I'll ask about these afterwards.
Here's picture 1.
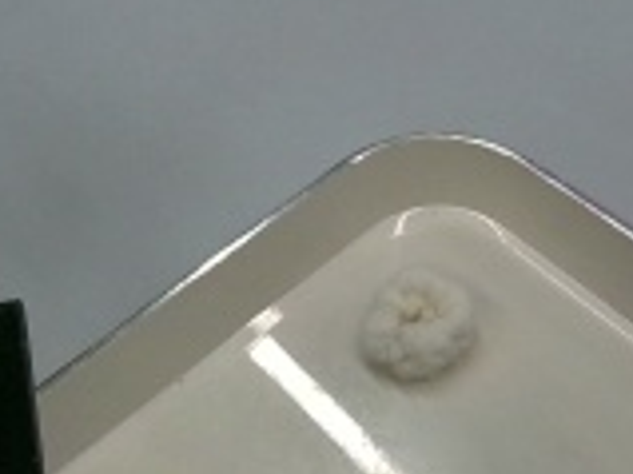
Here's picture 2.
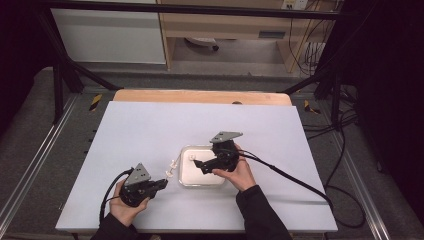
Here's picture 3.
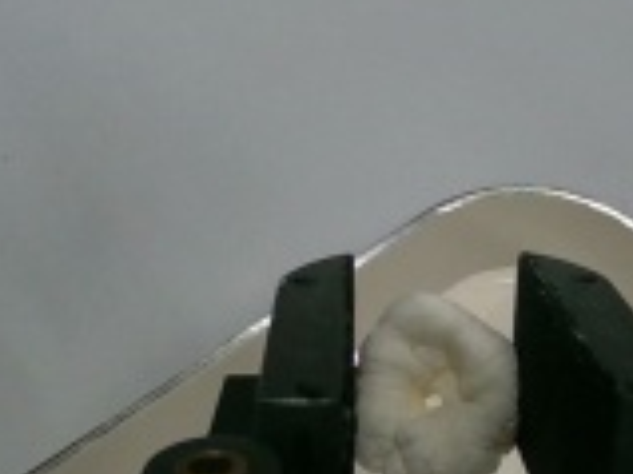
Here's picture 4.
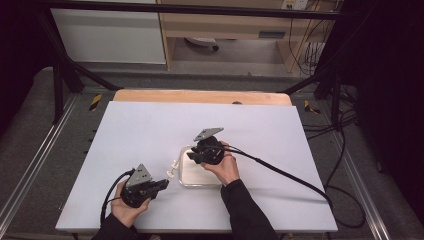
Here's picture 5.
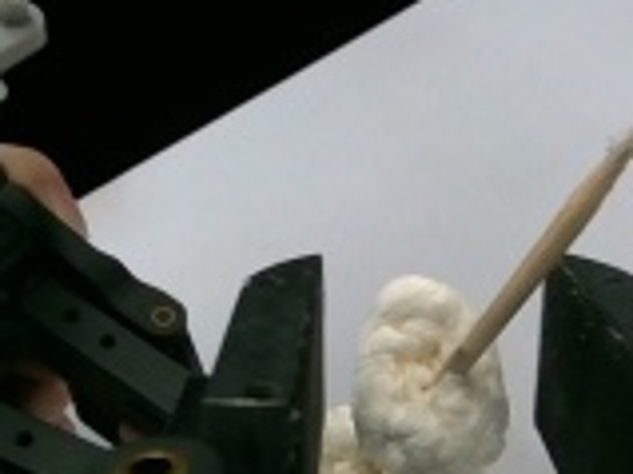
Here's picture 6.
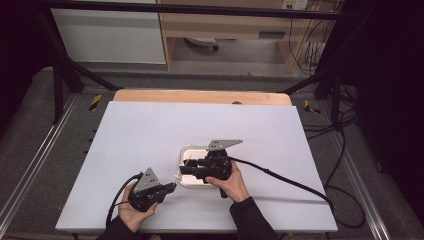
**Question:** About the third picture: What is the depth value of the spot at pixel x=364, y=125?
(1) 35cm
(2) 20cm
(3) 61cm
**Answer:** (2) 20cm

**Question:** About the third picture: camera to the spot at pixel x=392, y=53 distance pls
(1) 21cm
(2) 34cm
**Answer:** (1) 21cm

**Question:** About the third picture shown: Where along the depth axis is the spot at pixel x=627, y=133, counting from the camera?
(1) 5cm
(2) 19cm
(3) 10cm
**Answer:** (2) 19cm

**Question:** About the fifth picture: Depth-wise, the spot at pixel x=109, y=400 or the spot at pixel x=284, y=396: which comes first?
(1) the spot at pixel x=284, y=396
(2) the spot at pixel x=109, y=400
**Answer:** (1) the spot at pixel x=284, y=396

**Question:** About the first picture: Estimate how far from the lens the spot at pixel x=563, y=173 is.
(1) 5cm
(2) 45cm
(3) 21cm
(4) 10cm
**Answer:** (3) 21cm

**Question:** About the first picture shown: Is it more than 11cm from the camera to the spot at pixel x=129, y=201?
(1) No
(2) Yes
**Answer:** (2) Yes

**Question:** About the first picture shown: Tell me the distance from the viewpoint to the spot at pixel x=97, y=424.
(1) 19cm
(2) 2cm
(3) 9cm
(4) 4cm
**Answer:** (1) 19cm

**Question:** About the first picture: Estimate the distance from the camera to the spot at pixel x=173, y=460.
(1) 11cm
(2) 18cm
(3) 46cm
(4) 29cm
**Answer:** (2) 18cm

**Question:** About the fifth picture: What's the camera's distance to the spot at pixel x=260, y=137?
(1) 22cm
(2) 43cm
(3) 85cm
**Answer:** (2) 43cm

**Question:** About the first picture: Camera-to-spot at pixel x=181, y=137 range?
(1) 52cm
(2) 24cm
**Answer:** (2) 24cm

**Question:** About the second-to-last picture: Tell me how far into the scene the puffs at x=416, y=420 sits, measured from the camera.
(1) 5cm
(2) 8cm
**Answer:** (2) 8cm

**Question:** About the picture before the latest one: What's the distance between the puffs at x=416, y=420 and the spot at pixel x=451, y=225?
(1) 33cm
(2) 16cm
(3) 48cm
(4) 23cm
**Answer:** (4) 23cm

